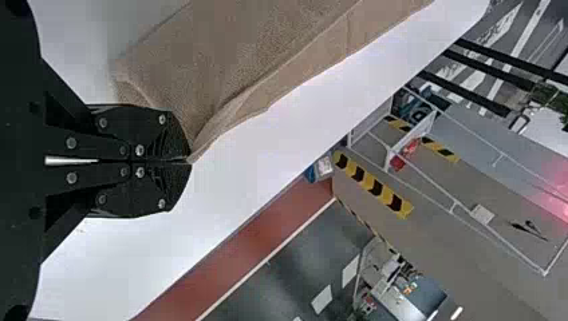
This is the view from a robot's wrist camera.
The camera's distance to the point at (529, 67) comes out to 6 feet.
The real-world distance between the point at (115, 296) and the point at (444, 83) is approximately 8 feet.
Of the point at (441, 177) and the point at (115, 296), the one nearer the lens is the point at (115, 296).
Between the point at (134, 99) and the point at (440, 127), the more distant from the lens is the point at (440, 127).
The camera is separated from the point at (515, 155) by 8 feet.
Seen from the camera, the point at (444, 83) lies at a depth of 7 feet.
